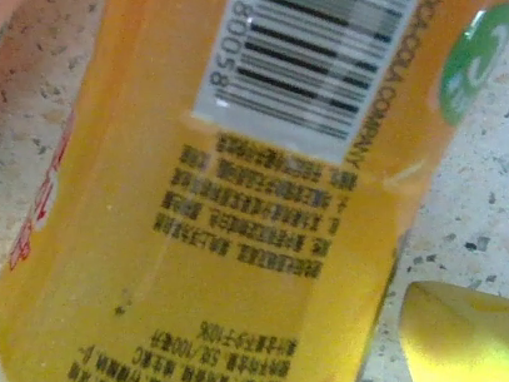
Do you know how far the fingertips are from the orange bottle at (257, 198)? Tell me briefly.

52 millimeters away.

